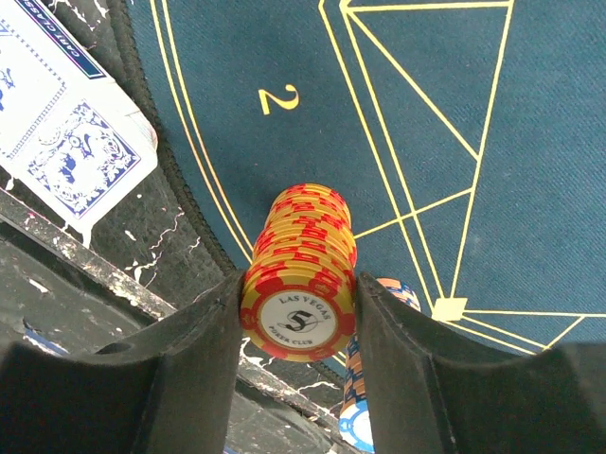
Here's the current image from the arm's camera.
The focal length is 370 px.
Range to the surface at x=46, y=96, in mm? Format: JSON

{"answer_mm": 148}

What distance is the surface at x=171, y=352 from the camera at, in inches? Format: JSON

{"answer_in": 2.8}

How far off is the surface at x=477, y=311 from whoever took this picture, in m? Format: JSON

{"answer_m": 0.201}

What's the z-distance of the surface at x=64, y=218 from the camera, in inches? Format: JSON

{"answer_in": 7.0}

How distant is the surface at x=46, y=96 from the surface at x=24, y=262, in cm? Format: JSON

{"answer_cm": 12.9}

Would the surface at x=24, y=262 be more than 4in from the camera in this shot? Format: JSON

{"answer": true}

